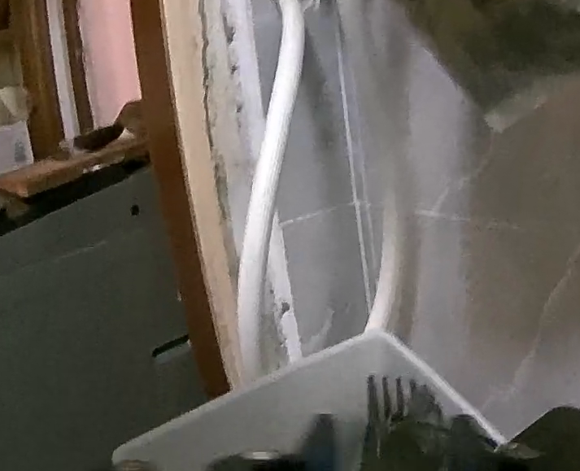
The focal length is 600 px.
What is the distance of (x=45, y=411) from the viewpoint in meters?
0.826

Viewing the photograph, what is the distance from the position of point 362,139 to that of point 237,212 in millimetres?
136

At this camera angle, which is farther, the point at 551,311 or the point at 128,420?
the point at 128,420

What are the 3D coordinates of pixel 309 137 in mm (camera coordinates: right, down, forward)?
(17, -91, 560)

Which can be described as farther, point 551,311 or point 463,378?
point 463,378

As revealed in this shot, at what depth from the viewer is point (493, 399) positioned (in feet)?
1.656

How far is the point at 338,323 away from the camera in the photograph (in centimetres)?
61.1

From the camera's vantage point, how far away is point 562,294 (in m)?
0.414

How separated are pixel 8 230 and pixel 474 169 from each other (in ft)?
2.084

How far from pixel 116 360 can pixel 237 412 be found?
75.7 centimetres

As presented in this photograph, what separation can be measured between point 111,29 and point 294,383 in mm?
1184

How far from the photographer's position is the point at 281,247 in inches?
22.39

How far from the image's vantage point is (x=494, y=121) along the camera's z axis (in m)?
0.317

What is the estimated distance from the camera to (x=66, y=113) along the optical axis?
150.0 centimetres

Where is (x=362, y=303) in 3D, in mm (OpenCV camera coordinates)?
(74, 70, 619)

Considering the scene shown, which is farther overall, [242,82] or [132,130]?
[132,130]

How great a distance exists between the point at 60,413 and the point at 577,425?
72.7cm

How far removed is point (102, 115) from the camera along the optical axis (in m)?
1.376

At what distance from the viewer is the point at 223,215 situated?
54.7 centimetres

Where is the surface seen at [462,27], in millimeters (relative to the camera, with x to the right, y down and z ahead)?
(75, -96, 256)

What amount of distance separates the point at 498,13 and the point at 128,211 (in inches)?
29.15

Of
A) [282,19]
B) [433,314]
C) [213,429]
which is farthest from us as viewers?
[433,314]

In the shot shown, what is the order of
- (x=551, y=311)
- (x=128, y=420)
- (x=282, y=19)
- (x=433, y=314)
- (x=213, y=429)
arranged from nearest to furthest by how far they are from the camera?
1. (x=213, y=429)
2. (x=551, y=311)
3. (x=282, y=19)
4. (x=433, y=314)
5. (x=128, y=420)
